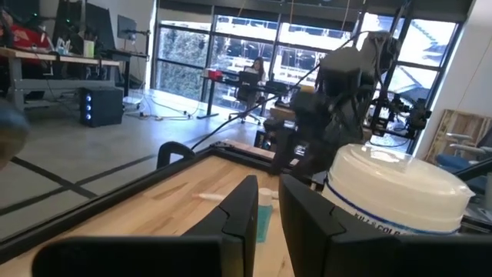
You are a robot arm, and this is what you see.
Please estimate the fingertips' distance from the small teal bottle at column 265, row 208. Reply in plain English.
The small teal bottle at column 265, row 208 lies roughly 289 mm from the fingertips.
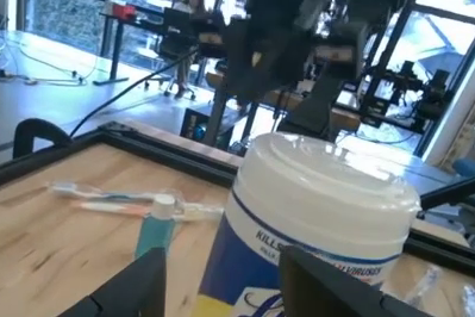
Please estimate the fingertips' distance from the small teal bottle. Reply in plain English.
The small teal bottle lies roughly 306 mm from the fingertips.
